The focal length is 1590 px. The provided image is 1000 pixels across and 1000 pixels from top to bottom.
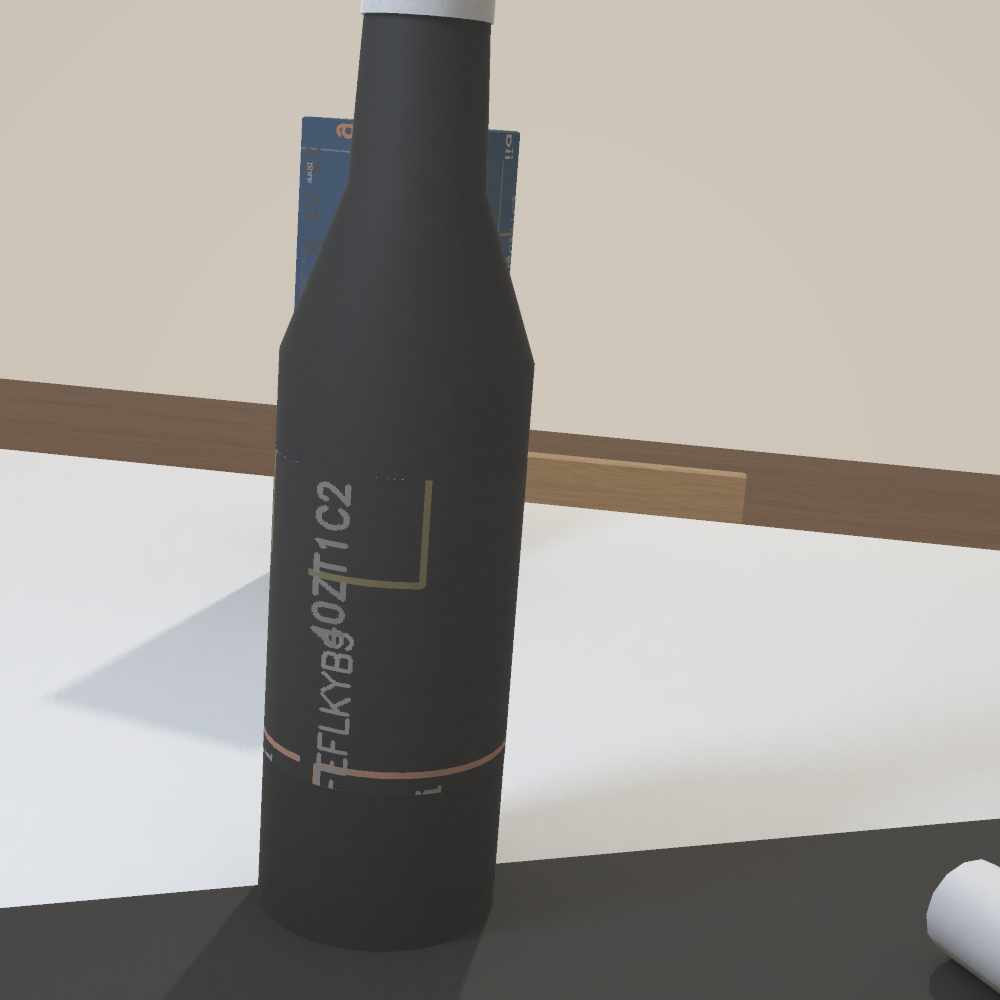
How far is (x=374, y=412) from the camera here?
1.138 feet

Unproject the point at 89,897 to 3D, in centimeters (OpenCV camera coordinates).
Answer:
(-10.3, 10.0, 39.8)

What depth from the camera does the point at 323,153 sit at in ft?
2.139

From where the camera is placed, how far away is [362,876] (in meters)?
0.372

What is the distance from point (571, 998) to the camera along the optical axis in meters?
0.363

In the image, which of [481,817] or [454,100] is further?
[481,817]

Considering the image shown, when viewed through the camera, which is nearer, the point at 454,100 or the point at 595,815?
the point at 454,100

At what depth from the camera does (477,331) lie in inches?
13.83

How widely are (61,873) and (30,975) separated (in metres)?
0.055

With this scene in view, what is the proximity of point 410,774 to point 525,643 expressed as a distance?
25.0 cm

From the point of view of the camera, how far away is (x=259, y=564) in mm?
694

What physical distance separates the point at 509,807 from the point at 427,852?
97 millimetres

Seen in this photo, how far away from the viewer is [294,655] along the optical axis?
369 millimetres

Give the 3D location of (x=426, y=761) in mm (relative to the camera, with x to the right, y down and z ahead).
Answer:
(-17, 60, 368)

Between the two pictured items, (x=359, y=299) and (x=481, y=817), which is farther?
(x=481, y=817)

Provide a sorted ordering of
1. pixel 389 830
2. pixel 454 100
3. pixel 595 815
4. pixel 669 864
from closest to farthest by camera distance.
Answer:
pixel 454 100, pixel 389 830, pixel 669 864, pixel 595 815

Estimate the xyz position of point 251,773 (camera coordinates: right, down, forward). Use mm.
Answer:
(-75, 82, 479)

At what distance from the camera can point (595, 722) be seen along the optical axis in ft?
1.770

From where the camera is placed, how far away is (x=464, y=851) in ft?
1.249

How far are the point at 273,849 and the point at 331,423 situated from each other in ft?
0.355

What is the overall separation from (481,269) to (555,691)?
0.244 metres

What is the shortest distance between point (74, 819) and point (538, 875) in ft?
0.426

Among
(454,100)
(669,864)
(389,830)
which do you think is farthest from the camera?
(669,864)
